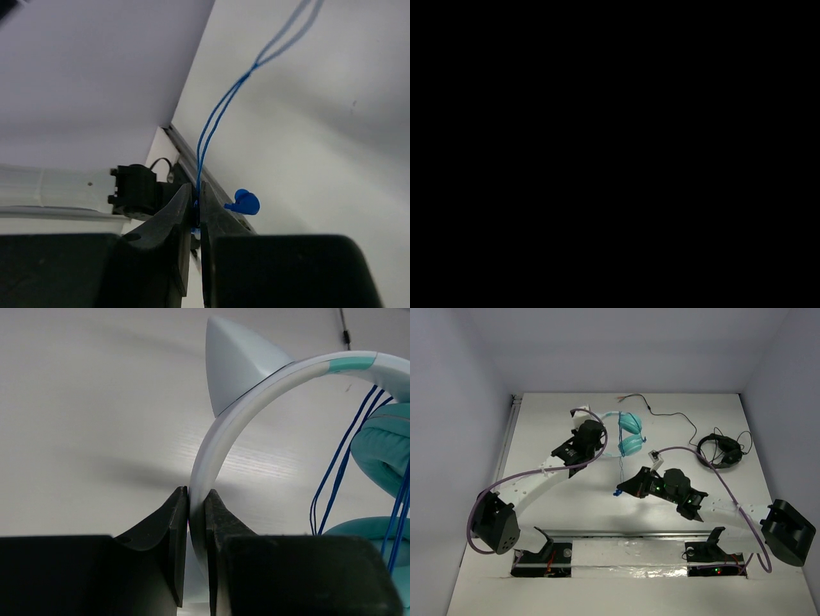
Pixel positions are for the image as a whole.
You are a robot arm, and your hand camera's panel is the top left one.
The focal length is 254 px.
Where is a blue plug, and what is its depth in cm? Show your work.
Pixel: (244, 204)
Edges: (239, 213), (247, 191)
Apparent size = √((247 − 239)² + (213 − 191)²) = 23 px
Physical size ≈ 1.5 cm
Depth = focal length × physical size ÷ apparent size = 254 × 1.5 ÷ 23 = 16.6 cm
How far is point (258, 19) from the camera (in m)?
0.402
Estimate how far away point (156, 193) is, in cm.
43.0
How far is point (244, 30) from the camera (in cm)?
43.2
